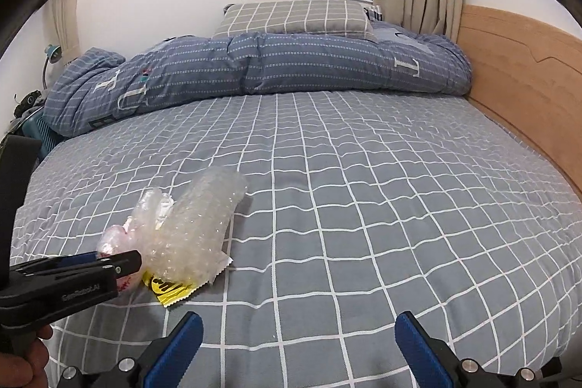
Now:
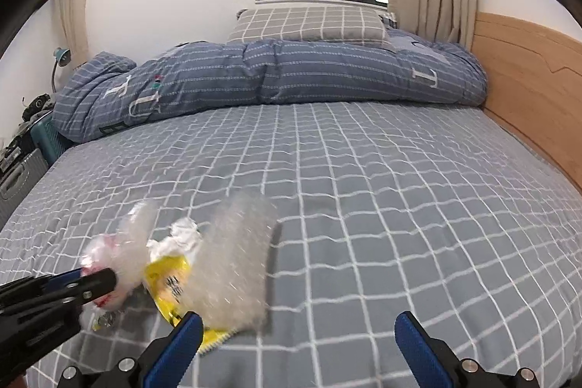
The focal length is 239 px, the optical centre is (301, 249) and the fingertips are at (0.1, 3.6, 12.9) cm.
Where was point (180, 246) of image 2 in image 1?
[158, 219]
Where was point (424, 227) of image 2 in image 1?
[393, 198]
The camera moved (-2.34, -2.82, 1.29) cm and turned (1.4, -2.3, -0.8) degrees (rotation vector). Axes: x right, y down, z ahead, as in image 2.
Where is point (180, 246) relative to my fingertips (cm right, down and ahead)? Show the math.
Same point in image 1: (158, 219)
Lens distortion: too large to triangulate
Estimated depth ≈ 22.1 cm
Right of the camera ≈ -12.3 cm
Down from the camera ≈ -0.3 cm
Offset = (right, down, depth) − fingertips = (-12.3, -0.3, 22.1) − (0.1, 3.6, 12.9) = (-12.4, -3.9, 9.2) cm
Between the fingers? no
